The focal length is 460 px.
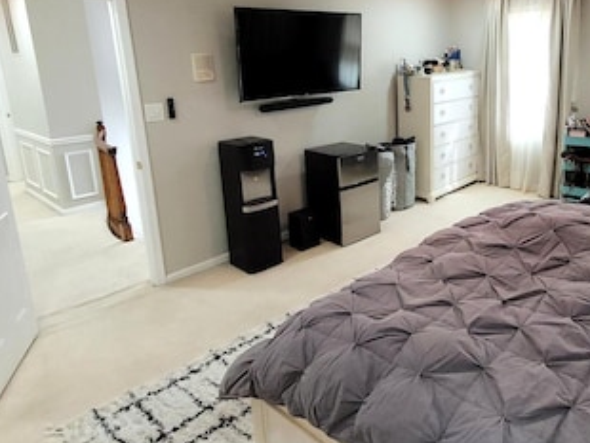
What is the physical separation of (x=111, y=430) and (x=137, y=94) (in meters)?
2.08

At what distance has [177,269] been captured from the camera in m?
3.93

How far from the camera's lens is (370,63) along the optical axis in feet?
15.2

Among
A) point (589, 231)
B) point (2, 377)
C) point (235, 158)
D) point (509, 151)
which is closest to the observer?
point (589, 231)

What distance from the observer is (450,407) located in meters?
1.32

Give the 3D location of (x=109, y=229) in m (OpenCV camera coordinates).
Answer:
(-1.70, 0.02, 5.11)

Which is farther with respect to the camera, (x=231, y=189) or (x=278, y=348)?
(x=231, y=189)

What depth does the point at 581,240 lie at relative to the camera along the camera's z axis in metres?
1.97

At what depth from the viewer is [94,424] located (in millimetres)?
2580

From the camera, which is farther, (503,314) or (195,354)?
(195,354)

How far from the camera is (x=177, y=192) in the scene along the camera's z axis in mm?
3807

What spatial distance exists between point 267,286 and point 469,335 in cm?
226

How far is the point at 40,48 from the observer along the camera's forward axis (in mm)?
5296

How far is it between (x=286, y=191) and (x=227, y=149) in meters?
0.81

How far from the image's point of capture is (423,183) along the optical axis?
5.08m

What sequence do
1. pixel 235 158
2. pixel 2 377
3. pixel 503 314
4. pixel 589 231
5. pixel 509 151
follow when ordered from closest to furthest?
1. pixel 503 314
2. pixel 589 231
3. pixel 2 377
4. pixel 235 158
5. pixel 509 151

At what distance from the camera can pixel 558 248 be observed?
1997 mm

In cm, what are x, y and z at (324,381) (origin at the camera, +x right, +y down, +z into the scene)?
(12, 51, 160)

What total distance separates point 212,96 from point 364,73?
1.69 m

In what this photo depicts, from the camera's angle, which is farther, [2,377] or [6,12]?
[6,12]

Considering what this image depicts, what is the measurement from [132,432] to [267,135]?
7.87ft

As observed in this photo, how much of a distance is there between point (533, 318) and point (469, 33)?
463cm

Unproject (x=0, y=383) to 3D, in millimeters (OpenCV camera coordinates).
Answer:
(-1414, 776, 2918)
